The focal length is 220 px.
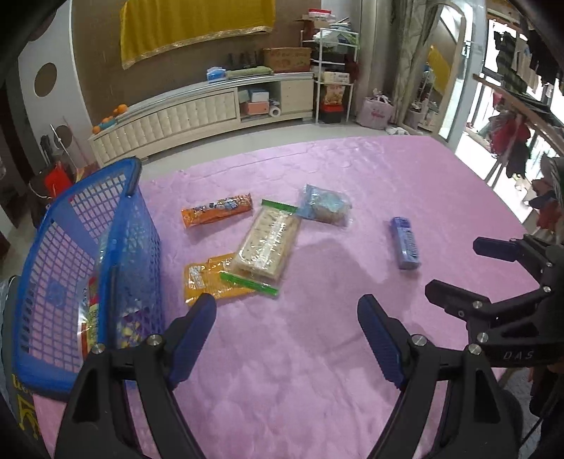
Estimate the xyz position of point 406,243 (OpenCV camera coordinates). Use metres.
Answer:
(0.164, 0.009, 0.260)

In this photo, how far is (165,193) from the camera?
356 millimetres

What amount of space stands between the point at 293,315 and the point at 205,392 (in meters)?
0.13

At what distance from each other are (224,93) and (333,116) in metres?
0.88

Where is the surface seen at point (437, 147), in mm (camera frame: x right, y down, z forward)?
(473, -277, 505)

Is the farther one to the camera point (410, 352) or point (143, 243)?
point (143, 243)

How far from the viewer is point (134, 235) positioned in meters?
0.17

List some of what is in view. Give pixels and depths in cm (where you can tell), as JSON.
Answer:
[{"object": "orange packet", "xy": [205, 277], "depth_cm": 24.6}, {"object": "blue mesh basket", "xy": [39, 243]}, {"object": "blue-tinted bag", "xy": [325, 208], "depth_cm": 29.7}, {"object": "blue box", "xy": [405, 243], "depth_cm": 26.0}, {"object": "clear cracker pack", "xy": [267, 242]}, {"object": "orange bar", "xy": [216, 210], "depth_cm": 29.2}]

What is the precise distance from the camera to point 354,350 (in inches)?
7.68

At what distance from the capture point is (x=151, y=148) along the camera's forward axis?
124.0 centimetres

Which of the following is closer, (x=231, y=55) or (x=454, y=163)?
(x=454, y=163)

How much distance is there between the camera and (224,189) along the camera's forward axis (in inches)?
14.03

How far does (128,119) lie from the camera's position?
1007 millimetres

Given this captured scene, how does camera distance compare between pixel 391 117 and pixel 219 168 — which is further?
pixel 391 117

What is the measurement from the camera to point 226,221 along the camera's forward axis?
0.31 metres

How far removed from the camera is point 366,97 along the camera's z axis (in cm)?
143.9

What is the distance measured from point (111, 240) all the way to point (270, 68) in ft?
5.40

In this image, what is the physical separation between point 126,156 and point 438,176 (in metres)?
1.77
